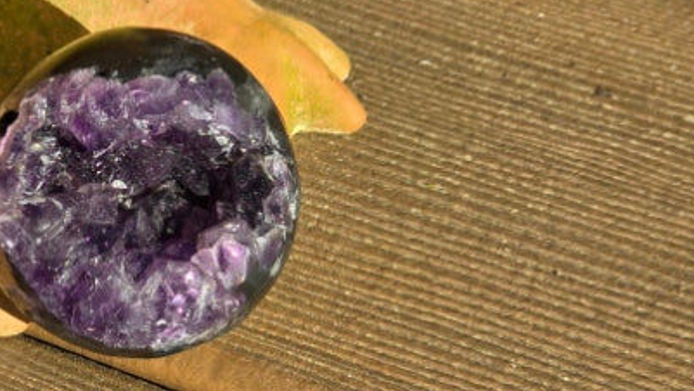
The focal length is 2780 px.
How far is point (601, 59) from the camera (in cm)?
62.0
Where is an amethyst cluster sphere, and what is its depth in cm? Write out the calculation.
Pixel: (137, 191)
Edges: (85, 346), (189, 38)
Span in pixels = sqrt((189 - 85)^2 + (346 - 38)^2) = 325 px
Actual span ≈ 5.7 cm
Depth = focal length * actual span / span in pixels = 2780 * 5.7 / 325 = 48.8 cm
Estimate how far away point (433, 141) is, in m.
0.589
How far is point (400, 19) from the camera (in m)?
0.628
